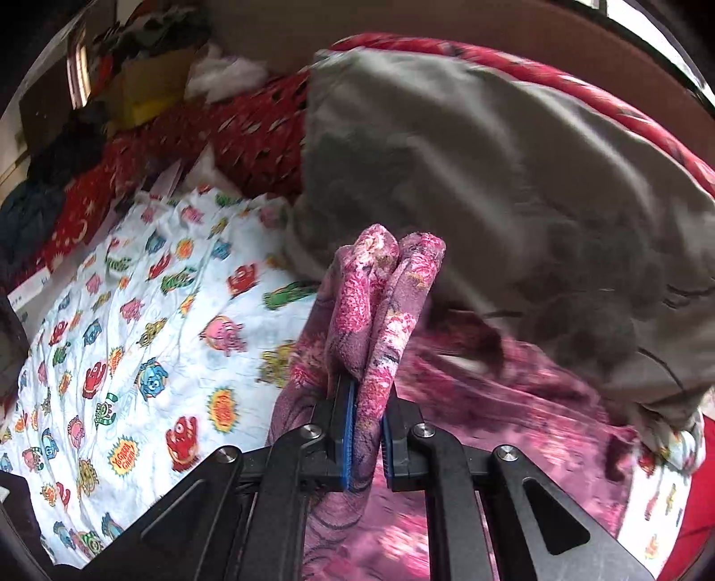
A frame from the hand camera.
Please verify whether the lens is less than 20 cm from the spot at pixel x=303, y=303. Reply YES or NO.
NO
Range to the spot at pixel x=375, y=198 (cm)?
24.4 cm, roughly.
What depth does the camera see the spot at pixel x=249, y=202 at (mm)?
Close to 423 mm.
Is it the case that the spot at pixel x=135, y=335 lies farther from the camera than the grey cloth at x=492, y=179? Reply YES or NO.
YES
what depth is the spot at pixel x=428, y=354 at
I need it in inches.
Approximately 8.5 in.
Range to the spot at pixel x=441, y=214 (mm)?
Close to 222 mm.
